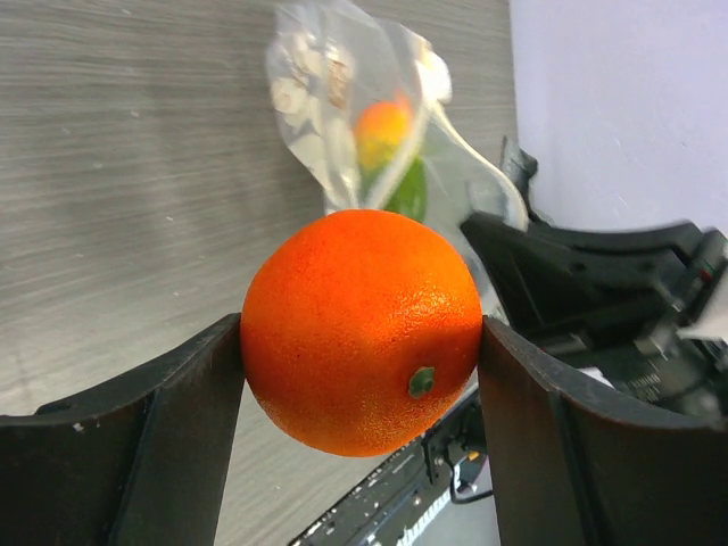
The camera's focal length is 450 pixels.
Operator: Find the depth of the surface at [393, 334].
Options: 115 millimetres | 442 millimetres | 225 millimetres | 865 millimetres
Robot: 115 millimetres
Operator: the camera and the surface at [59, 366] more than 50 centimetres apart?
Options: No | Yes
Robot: No
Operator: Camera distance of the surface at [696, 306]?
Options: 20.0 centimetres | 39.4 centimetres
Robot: 20.0 centimetres
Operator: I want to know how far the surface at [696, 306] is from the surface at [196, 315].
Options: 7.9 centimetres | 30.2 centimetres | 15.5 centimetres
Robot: 30.2 centimetres
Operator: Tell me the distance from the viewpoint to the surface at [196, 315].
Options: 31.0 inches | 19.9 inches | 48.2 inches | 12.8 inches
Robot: 12.8 inches
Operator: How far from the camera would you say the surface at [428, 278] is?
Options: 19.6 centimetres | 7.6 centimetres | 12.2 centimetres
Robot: 12.2 centimetres
